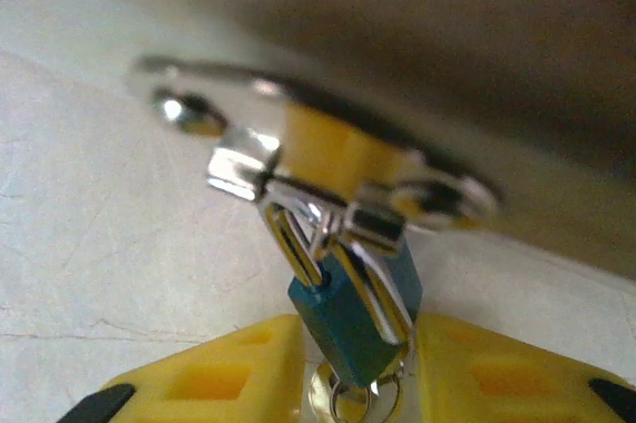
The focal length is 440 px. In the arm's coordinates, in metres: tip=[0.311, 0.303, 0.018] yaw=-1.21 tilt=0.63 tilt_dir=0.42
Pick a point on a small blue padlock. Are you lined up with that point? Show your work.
Small blue padlock: pixel (354, 321)
Spot straight below the gripper: (358, 336)
Error right in the image: about 0.000 m
Error up in the image: about 0.004 m
Image right, in the arm's axes = (cos(yaw), sin(yaw)) = (cos(-1.21), sin(-1.21)) = (0.353, -0.936)
Image up, in the arm's axes = (-sin(yaw), cos(yaw)) = (0.936, 0.353)
Move = error right * image right + error up * image up = 0.000 * (0.353, -0.936) + 0.004 * (0.936, 0.353) = (0.004, 0.001) m
Target = tip + move = (0.311, 0.303) + (0.004, 0.001) = (0.315, 0.304) m
Distance to move = sqrt(0.004^2 + 0.001^2) = 0.004 m
Lined up (within 0.02 m)? 0.004 < 0.02, so yes
